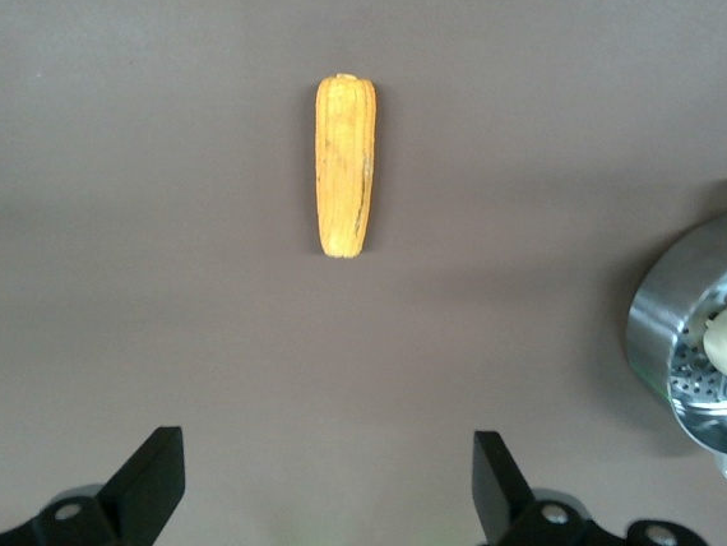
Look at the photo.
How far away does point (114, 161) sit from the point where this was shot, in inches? Looks like 17.6 inches.
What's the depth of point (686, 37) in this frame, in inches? Estimated at 16.4 inches.
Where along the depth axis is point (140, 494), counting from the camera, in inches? 4.8 inches or so.
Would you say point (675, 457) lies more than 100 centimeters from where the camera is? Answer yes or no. no
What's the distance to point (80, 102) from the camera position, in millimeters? 428 millimeters from the camera.
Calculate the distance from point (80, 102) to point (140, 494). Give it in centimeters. I get 41.5 centimeters.
